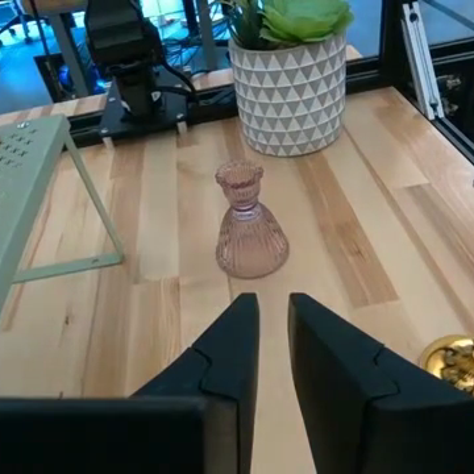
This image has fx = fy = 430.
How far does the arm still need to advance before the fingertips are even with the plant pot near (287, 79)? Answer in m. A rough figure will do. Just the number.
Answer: 0.39
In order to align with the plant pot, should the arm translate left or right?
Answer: right
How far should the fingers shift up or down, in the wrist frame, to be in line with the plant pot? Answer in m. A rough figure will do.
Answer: up: 0.06
